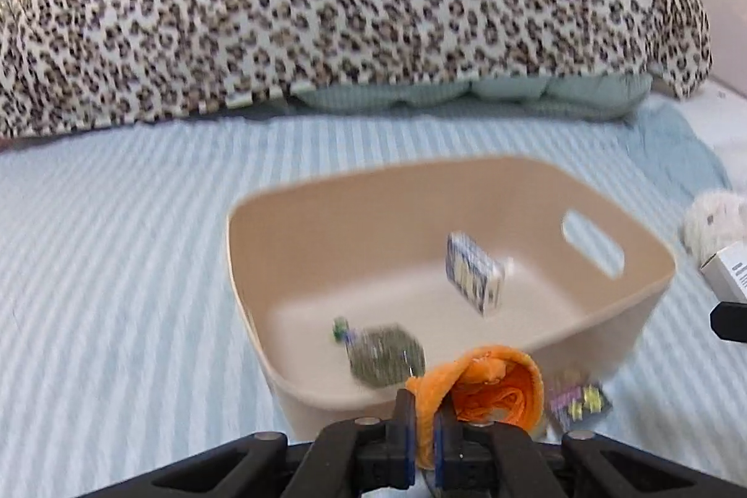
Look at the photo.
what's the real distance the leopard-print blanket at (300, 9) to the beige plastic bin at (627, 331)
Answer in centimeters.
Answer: About 57.8 cm, straight-line.
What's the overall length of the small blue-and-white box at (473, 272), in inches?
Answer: Roughly 2.7 in at its longest.
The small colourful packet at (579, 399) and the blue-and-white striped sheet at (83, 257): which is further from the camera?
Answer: The blue-and-white striped sheet.
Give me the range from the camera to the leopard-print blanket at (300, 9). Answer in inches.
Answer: Close to 21.3 in.
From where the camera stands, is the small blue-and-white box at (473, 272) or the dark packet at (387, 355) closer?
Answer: the dark packet
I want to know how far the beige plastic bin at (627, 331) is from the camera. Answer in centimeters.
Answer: It's 29.3 cm away.
